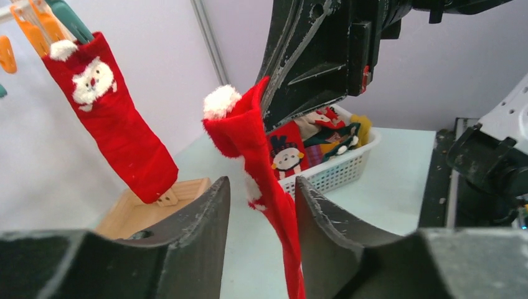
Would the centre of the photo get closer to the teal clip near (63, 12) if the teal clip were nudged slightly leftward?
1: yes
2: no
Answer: 2
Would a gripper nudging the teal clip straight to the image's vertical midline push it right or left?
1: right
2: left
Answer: 1
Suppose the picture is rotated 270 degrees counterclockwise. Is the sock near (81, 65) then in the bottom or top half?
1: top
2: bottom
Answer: 1
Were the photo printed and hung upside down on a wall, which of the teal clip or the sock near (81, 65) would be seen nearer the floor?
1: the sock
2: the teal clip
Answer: 2
